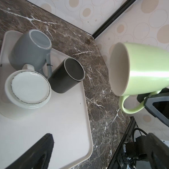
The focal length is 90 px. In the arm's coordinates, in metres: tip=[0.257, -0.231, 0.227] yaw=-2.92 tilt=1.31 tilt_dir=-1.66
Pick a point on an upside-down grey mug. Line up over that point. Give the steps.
Upside-down grey mug: pixel (29, 51)
Spot straight below the gripper: (21, 156)
Offset right in the picture ≈ -0.091 m (measured in the arm's xy plane; from this camera angle, the point appears right of the landing spot)
Offset up in the picture ≈ 0.180 m
Picture right, in the arm's axes = (cos(yaw), sin(yaw)) = (cos(-2.92), sin(-2.92)) = (-0.976, -0.220)
Picture up, in the arm's axes = (-sin(yaw), cos(yaw)) = (0.220, -0.976)
Move = offset right × picture right + offset up × picture up = -0.091 × (-0.976, -0.220) + 0.180 × (0.220, -0.976) = (0.128, -0.156) m
New position = tip + move = (0.257, -0.231) + (0.128, -0.156) = (0.385, -0.387) m
Length of the move = √(0.128² + (-0.156)²) = 0.202 m
Already lined up (within 0.02 m)? 0.202 ≥ 0.02, so no
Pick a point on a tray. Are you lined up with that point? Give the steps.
Tray: pixel (38, 131)
Spot straight below the gripper: (21, 156)
Offset right in the picture ≈ 0.015 m
Offset up in the picture ≈ 0.049 m
Picture right, in the arm's axes = (cos(yaw), sin(yaw)) = (cos(-2.92), sin(-2.92)) = (-0.976, -0.220)
Picture up, in the arm's axes = (-sin(yaw), cos(yaw)) = (0.220, -0.976)
Move = offset right × picture right + offset up × picture up = 0.015 × (-0.976, -0.220) + 0.049 × (0.220, -0.976) = (-0.004, -0.051) m
New position = tip + move = (0.257, -0.231) + (-0.004, -0.051) = (0.253, -0.282) m
Length of the move = √((-0.004)² + (-0.051)²) = 0.051 m
Lined up (within 0.02 m)? 0.051 ≥ 0.02, so no
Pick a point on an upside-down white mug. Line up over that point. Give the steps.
Upside-down white mug: pixel (27, 86)
Spot straight below the gripper: (21, 156)
Offset right in the picture ≈ -0.060 m (measured in the arm's xy plane; from this camera angle, the point appears right of the landing spot)
Offset up in the picture ≈ 0.099 m
Picture right, in the arm's axes = (cos(yaw), sin(yaw)) = (cos(-2.92), sin(-2.92)) = (-0.976, -0.220)
Picture up, in the arm's axes = (-sin(yaw), cos(yaw)) = (0.220, -0.976)
Move = offset right × picture right + offset up × picture up = -0.060 × (-0.976, -0.220) + 0.099 × (0.220, -0.976) = (0.080, -0.083) m
New position = tip + move = (0.257, -0.231) + (0.080, -0.083) = (0.337, -0.314) m
Length of the move = √(0.080² + (-0.083)²) = 0.115 m
Already lined up (within 0.02 m)? 0.115 ≥ 0.02, so no
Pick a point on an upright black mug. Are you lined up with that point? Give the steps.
Upright black mug: pixel (67, 77)
Spot straight below the gripper: (21, 156)
Offset right in the picture ≈ 0.013 m
Offset up in the picture ≈ 0.169 m
Picture right, in the arm's axes = (cos(yaw), sin(yaw)) = (cos(-2.92), sin(-2.92)) = (-0.976, -0.220)
Picture up, in the arm's axes = (-sin(yaw), cos(yaw)) = (0.220, -0.976)
Move = offset right × picture right + offset up × picture up = 0.013 × (-0.976, -0.220) + 0.169 × (0.220, -0.976) = (0.024, -0.168) m
New position = tip + move = (0.257, -0.231) + (0.024, -0.168) = (0.281, -0.399) m
Length of the move = √(0.024² + (-0.168)²) = 0.170 m
Lined up (within 0.02 m)? 0.170 ≥ 0.02, so no
